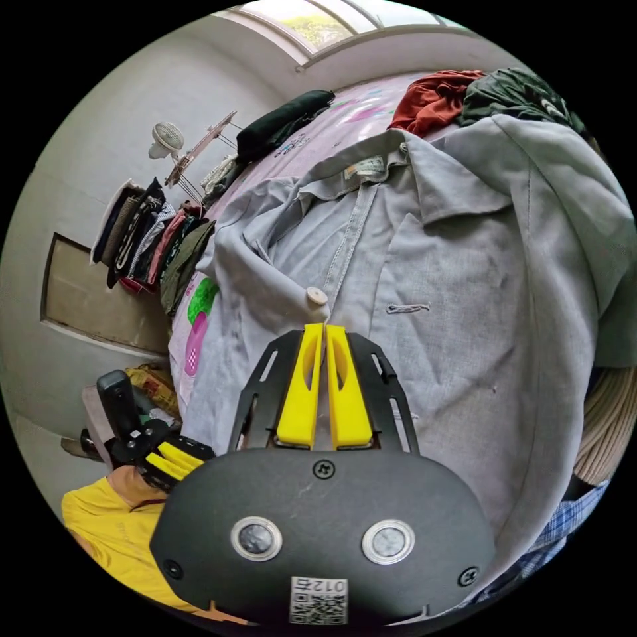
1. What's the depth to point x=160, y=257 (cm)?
60.9 cm.
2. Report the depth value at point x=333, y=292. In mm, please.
182 mm.
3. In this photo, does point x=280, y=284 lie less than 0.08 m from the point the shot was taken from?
No.
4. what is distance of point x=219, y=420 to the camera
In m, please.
0.212 m.
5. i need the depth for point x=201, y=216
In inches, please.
34.5 in.
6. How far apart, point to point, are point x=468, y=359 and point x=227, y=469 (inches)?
5.6 in.
